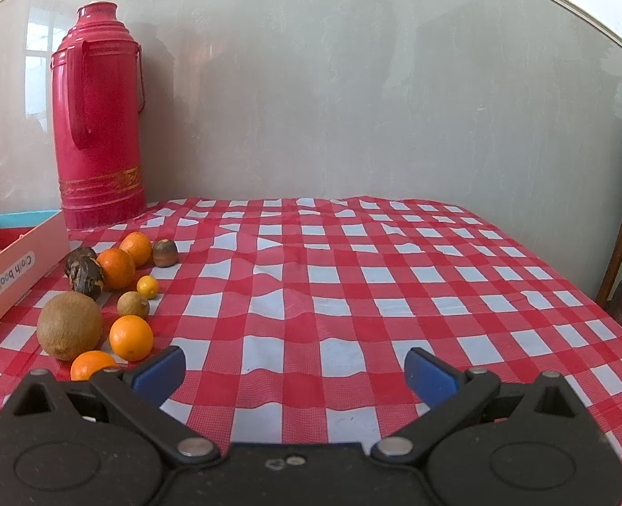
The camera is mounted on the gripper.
more distant: the tall red thermos at (97, 115) or the spot at pixel (289, 365) ... The tall red thermos at (97, 115)
the brown kiwi at (69, 325) camera range ... 18.0 cm
the spot at pixel (71, 217) depth estimate ... 41.4 cm
